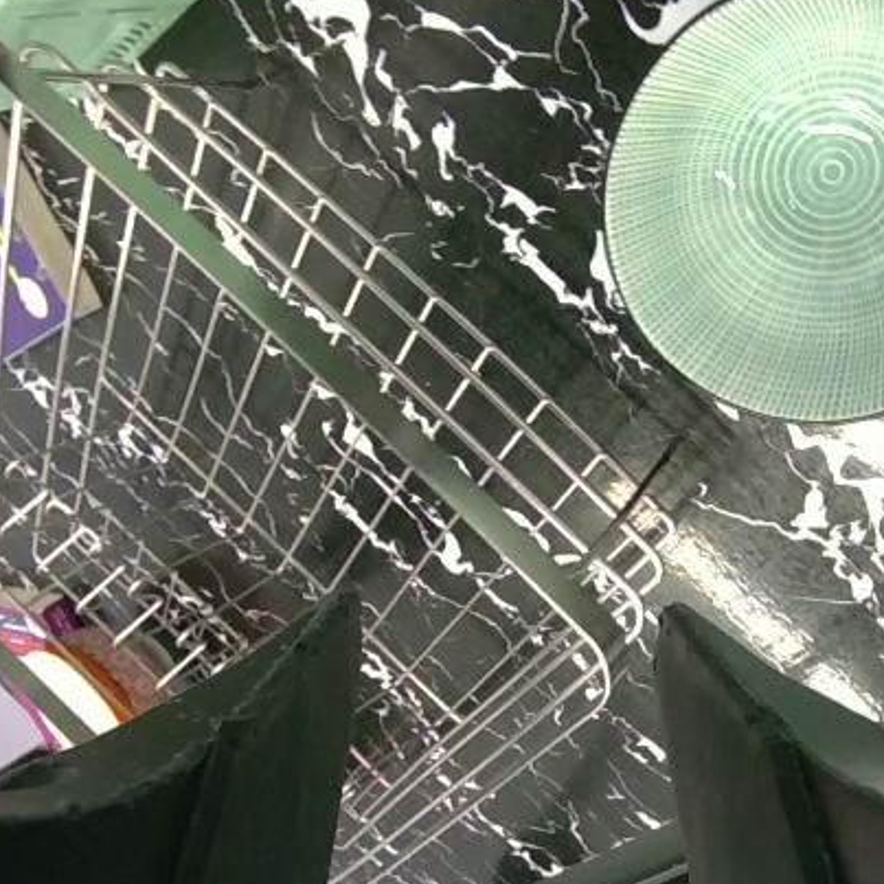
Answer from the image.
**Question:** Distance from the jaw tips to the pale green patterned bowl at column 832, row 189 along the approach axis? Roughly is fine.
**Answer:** around 12 centimeters

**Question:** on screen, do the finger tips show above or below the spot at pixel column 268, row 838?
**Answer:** above

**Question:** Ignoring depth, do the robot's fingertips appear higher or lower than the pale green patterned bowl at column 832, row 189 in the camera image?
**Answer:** lower

